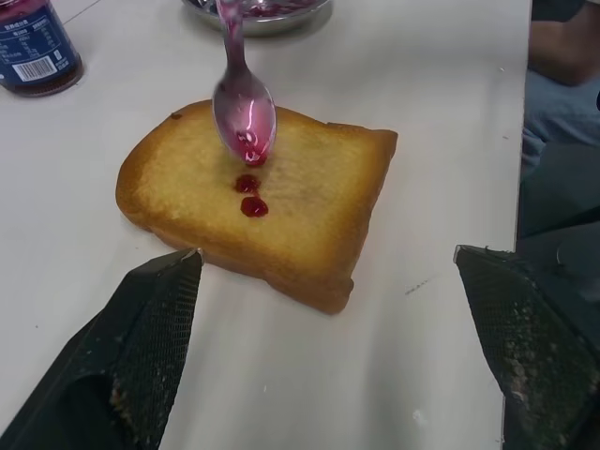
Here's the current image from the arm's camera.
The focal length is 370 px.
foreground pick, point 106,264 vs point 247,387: point 247,387
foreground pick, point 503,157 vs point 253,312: point 253,312
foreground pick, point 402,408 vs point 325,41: point 402,408
